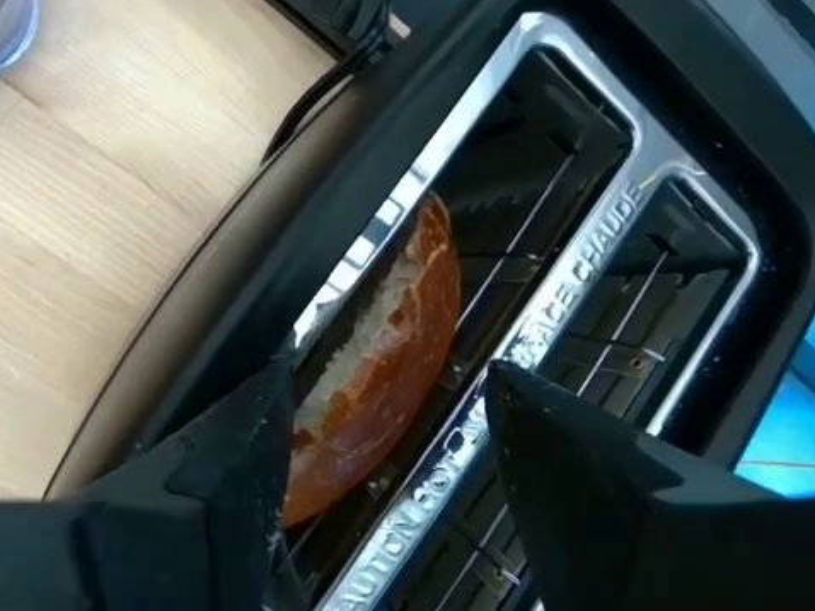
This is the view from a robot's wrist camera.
tool-frame up/down offset to the toaster located at x=609, y=142 (centimeters):
up by 4.6
range to the brown bagel from gripper tips (centimeters):
1.2
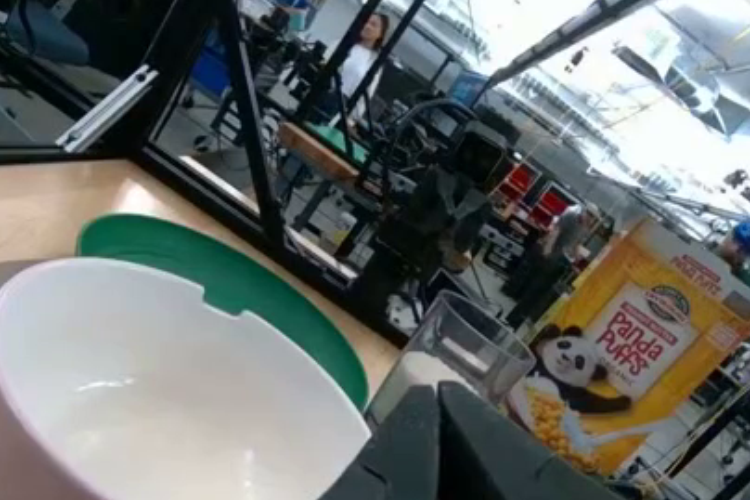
tool-frame up/down offset to the bowl located at x=164, y=424 (centimeters):
down by 11.3
